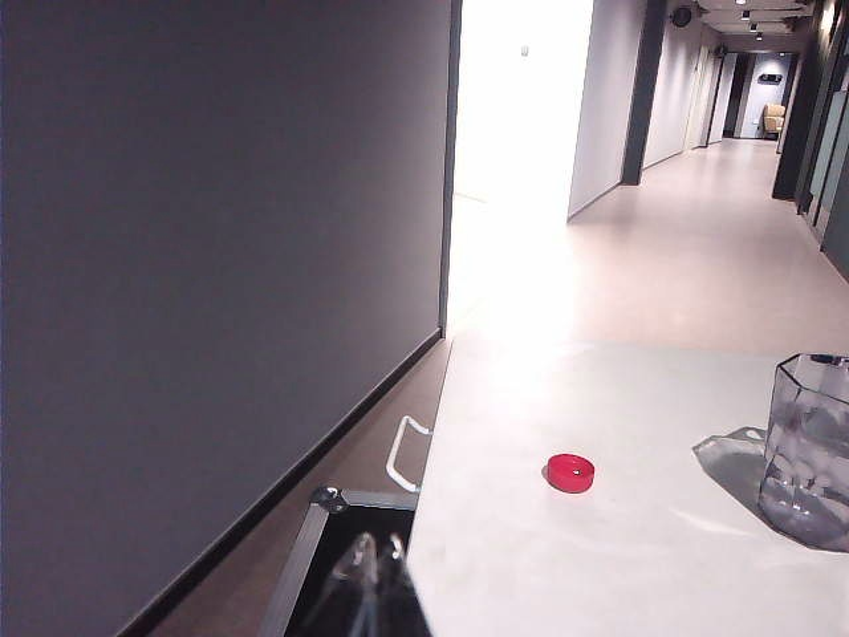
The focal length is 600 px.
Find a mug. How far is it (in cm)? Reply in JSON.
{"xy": [809, 453], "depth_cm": 37.0}
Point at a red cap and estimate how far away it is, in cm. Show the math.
Location: (571, 473)
Edge pixels: (544, 468), (594, 478)
Apparent size = √((594 − 544)² + (478 − 468)²) = 51 px
True size ≈ 3.5 cm
Depth = focal length × true size ÷ apparent size = 600 × 3.5 ÷ 51 = 41.2 cm
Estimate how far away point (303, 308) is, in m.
1.506
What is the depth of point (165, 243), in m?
1.026
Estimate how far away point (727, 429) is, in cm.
51.9
